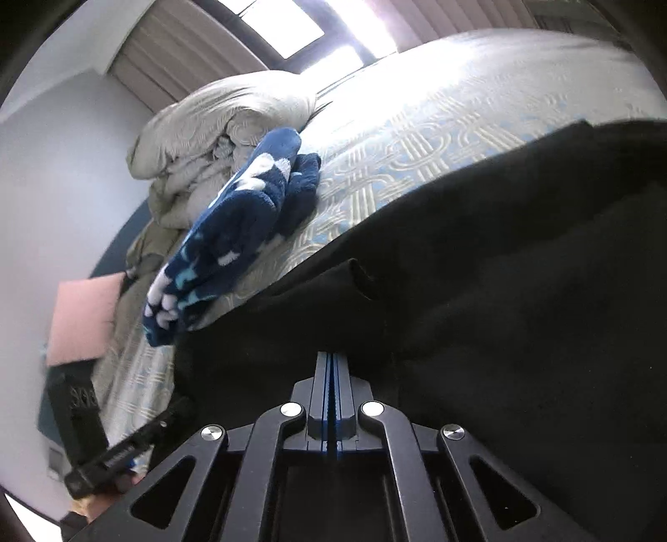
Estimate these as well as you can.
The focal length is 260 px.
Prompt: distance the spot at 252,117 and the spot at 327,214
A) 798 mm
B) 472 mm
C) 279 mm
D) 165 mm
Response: B

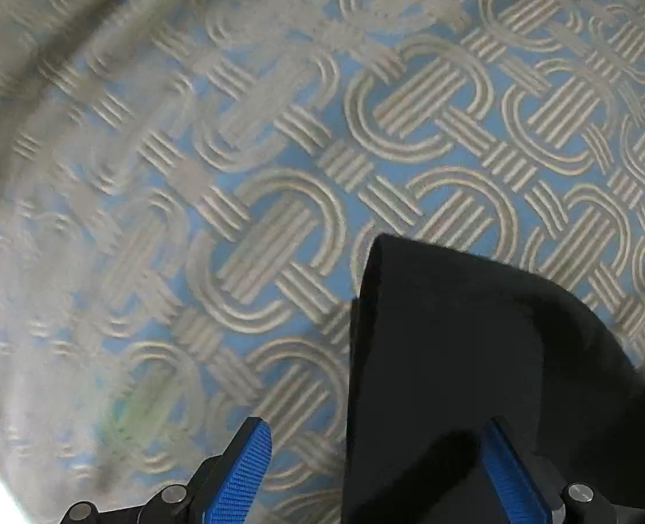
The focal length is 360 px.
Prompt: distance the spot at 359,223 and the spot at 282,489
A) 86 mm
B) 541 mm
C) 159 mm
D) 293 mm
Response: C

